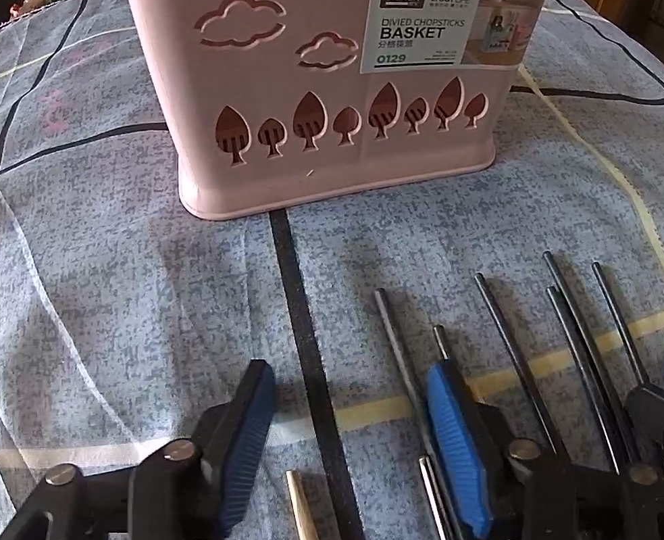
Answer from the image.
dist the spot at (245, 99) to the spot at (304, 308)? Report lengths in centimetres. approx 7.2 cm
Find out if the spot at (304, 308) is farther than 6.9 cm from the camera yes
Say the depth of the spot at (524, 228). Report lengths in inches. The camera is 6.3 in from the spot at (524, 228).
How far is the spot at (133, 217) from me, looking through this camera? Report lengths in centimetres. Its depth is about 15.8 cm.
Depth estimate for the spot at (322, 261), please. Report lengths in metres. It's about 0.148 m away.
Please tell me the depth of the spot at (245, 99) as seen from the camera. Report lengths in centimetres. 12.5 cm or so.
